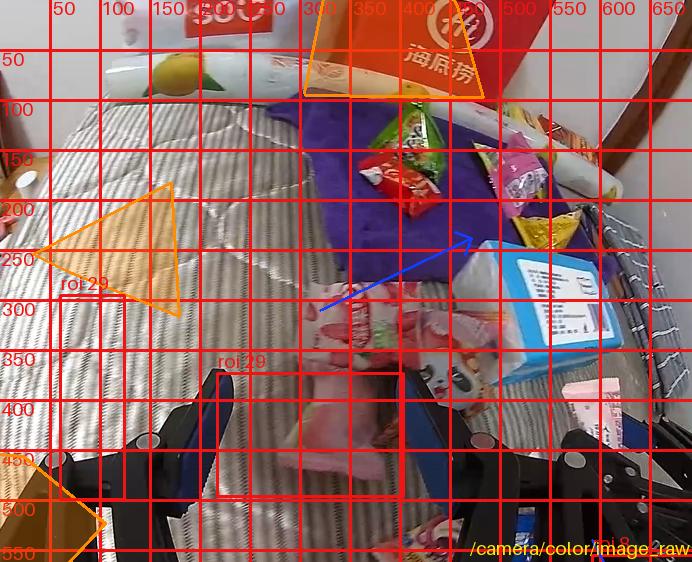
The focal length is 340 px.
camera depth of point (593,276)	246 mm
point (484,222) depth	318 mm
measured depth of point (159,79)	247 mm
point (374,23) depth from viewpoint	295 mm
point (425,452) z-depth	84 mm
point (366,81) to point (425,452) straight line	341 mm
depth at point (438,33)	306 mm
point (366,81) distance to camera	308 mm
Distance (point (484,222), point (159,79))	355 mm
